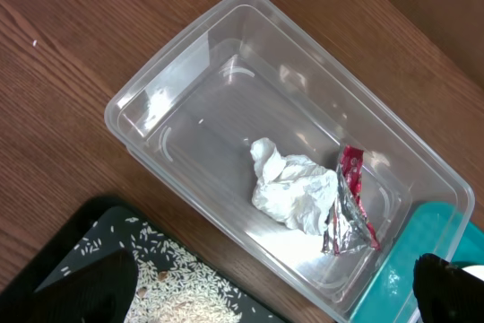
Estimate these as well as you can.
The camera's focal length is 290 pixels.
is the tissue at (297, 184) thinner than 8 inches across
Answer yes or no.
yes
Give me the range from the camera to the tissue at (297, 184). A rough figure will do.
approx. 12 inches
